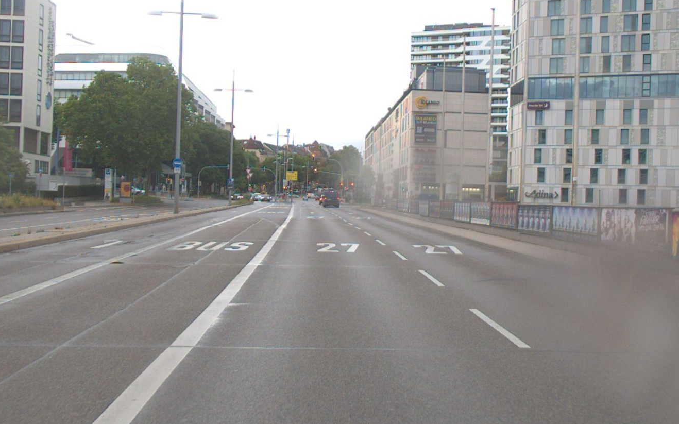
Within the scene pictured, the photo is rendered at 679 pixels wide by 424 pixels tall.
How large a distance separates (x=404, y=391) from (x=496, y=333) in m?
3.07

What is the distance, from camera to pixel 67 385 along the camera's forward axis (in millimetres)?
6676

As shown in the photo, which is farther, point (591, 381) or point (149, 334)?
point (149, 334)

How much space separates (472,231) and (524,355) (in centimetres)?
2538

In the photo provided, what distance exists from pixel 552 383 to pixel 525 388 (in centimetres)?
27

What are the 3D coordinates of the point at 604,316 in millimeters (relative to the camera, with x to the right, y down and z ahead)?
(3444, 1296, 10792)

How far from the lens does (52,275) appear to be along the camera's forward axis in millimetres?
15297

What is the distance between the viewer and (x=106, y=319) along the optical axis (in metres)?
10.3

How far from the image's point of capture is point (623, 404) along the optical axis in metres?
6.27

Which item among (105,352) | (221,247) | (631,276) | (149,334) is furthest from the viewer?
(221,247)

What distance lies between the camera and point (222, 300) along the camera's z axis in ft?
39.3

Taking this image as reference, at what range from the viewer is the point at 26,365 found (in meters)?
7.41

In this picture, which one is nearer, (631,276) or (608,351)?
(608,351)

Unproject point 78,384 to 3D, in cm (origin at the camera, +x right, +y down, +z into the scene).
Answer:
(-209, 131, 670)

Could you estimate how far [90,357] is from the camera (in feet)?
25.8

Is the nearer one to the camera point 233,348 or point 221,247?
point 233,348

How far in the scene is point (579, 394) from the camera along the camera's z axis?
664 cm

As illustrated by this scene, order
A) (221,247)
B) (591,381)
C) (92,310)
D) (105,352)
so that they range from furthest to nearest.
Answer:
(221,247), (92,310), (105,352), (591,381)

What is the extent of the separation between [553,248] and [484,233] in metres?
7.98

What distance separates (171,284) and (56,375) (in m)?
7.33

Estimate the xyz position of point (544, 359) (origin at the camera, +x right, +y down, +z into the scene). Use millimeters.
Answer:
(1958, 1343, 7950)

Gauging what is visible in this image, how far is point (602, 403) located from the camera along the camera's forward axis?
20.5 ft

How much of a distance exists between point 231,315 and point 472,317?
3063 millimetres
